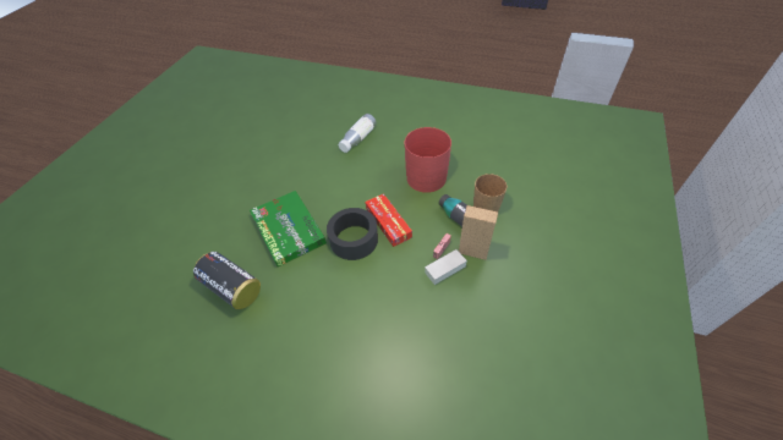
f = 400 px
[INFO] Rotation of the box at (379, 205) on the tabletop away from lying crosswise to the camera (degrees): 61 degrees
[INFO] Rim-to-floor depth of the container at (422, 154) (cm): 11.1 cm
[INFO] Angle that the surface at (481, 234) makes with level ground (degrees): 90 degrees
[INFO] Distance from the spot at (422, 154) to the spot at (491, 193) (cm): 19.5 cm
